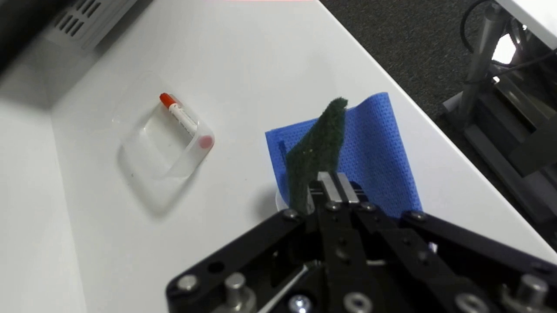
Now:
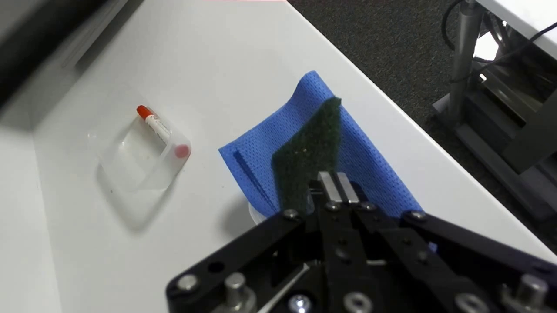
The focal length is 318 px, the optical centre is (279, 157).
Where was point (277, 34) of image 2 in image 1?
[306, 31]
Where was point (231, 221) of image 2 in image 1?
[253, 214]
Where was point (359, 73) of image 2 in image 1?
[388, 77]
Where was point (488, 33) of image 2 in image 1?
[507, 35]
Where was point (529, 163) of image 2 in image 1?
[534, 167]
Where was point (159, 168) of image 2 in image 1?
[184, 157]
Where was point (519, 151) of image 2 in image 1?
[526, 155]
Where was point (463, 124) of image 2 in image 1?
[472, 125]
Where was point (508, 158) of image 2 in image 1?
[513, 161]
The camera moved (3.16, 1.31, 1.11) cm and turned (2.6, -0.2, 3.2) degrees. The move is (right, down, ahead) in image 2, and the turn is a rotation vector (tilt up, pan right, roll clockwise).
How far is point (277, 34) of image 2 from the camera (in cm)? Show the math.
Match in image 1: (306, 31)
Lens distortion: small
With the camera's turn undone = (306, 31) rotated by (-2.6, 0.2, -3.2) degrees = (300, 46)
Disparity in x = 300 − 277 = 23 px
Pixels from centre = 300 − 279 = 21 px
Depth = (focal length × move right − pixels from centre × move ahead) ÷ disparity = (318 × 3.16 − 21 × 1.11) ÷ 23 = (1004.88 − 23.31) ÷ 23 = 981.57 ÷ 23 = 42.7 cm
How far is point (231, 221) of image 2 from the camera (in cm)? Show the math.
Match in image 1: (253, 214)
Lens distortion: small
With the camera's turn undone = (253, 214) rotated by (-2.6, 0.2, -3.2) degrees = (258, 230)
Disparity in x = 258 − 231 = 27 px
Pixels from centre = 258 − 279 = -21 px
Depth = (focal length × move right − pixels from centre × move ahead) ÷ disparity = (318 × 3.16 − (-21) × 1.11) ÷ 27 = (1004.88 − (-23.31)) ÷ 27 = 1028.19 ÷ 27 = 38.1 cm
